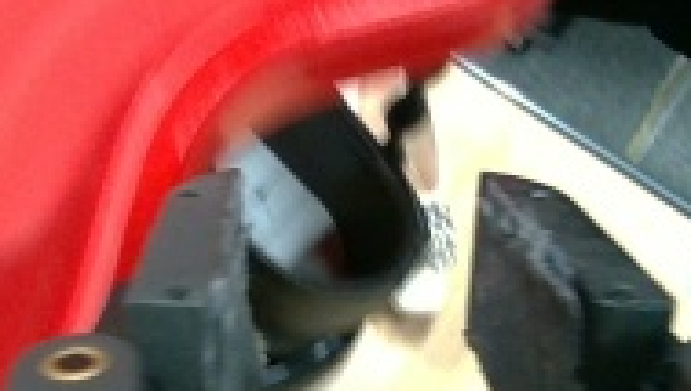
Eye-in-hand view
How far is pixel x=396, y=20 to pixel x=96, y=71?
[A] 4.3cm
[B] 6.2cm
B
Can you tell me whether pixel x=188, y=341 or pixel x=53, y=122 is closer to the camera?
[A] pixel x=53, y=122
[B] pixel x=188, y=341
B
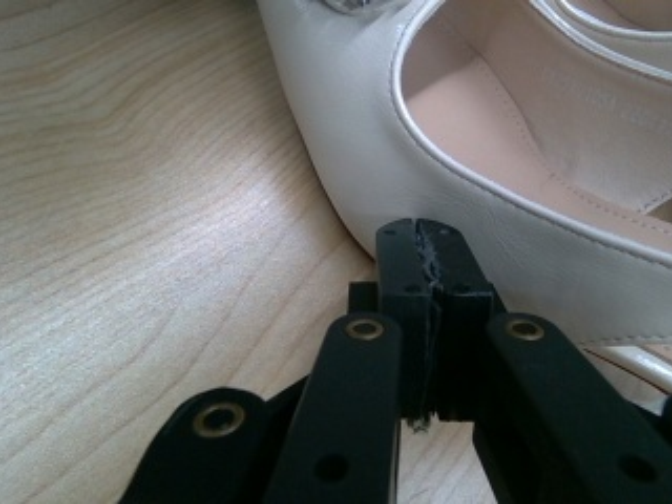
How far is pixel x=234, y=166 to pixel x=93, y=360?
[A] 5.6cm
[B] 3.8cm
A
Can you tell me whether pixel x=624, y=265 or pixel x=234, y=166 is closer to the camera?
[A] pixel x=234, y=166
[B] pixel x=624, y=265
B
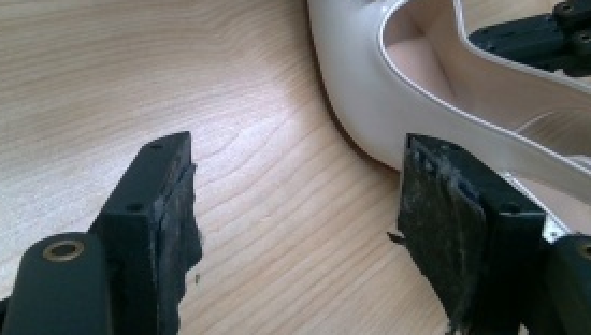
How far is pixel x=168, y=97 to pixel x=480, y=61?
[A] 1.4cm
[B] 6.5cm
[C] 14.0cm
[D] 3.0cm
C
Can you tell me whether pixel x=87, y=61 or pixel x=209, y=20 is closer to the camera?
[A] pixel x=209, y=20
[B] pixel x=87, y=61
B
